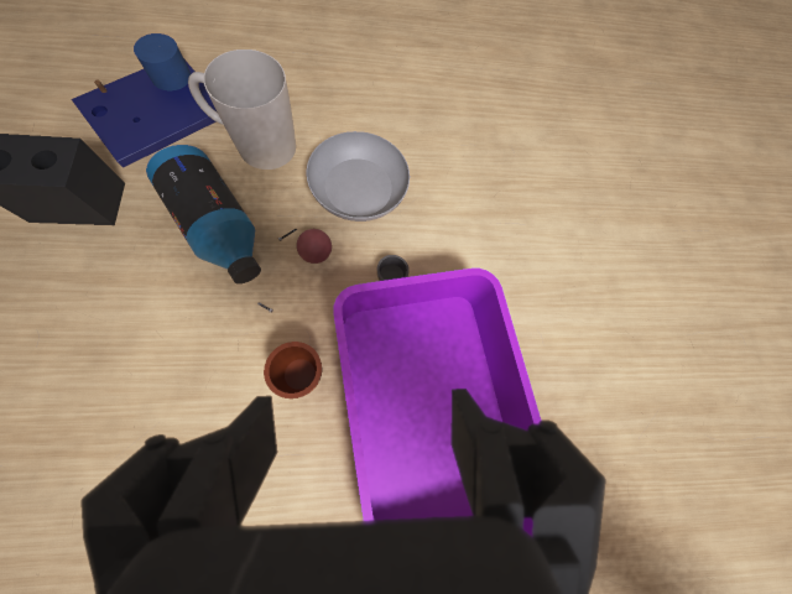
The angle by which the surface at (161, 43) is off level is 0°.
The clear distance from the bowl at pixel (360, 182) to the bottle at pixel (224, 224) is 7.6 cm.
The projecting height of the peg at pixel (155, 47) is 3.8 cm.
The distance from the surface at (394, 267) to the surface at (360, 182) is 12.4 cm.
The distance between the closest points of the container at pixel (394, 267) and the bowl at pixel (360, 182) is 4.6 cm.
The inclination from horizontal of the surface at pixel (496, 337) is 90°.
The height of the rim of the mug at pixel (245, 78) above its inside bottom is 9.7 cm.
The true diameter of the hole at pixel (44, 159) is 2.2 cm.
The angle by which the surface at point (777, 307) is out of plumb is 90°.
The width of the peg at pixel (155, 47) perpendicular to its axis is 4.9 cm.
